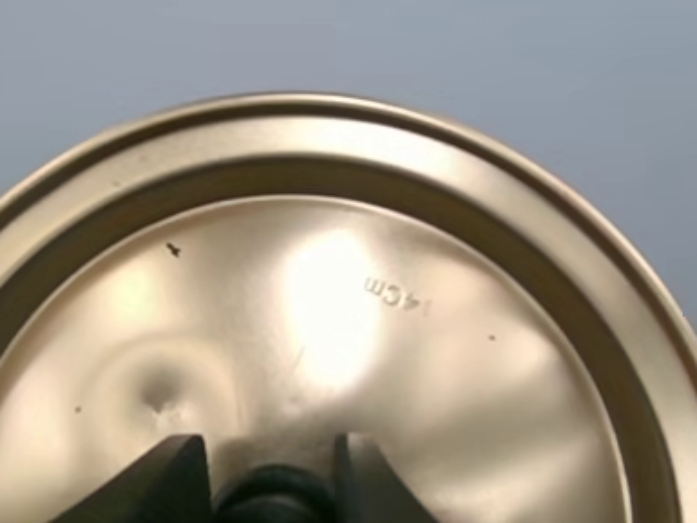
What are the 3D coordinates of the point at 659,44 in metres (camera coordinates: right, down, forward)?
(0.178, -0.124, 0.405)

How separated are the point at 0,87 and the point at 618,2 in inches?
13.59

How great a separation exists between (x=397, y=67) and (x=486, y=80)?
52mm

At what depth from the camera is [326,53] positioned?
39.6cm

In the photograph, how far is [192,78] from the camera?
15.50 inches

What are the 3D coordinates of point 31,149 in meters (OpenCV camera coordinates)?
(-0.179, -0.063, 0.398)

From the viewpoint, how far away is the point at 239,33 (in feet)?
1.27

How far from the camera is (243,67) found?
394 millimetres

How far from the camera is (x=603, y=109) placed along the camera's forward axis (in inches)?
16.37

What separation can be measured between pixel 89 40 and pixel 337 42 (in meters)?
0.13

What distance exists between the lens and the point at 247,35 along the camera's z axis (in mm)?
389

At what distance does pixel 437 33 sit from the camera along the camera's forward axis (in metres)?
0.40

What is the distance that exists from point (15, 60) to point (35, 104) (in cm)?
2.4

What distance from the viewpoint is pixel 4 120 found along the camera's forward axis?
392mm

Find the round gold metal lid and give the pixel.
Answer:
(353, 308)
